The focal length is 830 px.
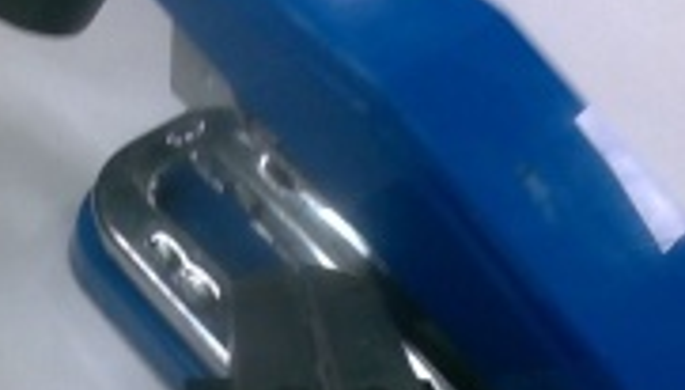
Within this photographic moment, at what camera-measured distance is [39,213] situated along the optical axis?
141mm

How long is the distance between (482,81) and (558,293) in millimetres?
24

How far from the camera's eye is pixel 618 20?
0.202 m

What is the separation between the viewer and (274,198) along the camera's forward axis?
0.362ft

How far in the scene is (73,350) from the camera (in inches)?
4.89

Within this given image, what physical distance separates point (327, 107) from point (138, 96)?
82 millimetres

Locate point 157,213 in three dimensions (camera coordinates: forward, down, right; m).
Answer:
(0.124, 0.003, -0.029)

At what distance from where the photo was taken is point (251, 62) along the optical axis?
0.099 meters

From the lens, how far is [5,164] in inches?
5.80

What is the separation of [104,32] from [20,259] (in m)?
0.062

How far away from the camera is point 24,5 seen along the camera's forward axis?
116 mm

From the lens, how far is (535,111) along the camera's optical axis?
0.310 feet

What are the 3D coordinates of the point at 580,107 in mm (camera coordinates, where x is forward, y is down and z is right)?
(96, -9, 26)

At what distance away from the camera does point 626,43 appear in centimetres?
19.7

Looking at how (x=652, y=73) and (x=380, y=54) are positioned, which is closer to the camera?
(x=380, y=54)

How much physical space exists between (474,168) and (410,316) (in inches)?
0.66

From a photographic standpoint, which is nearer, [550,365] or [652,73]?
[550,365]

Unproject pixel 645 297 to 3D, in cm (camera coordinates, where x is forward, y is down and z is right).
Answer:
(8.9, 1.1, 3.0)

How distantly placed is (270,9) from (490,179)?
0.102 feet
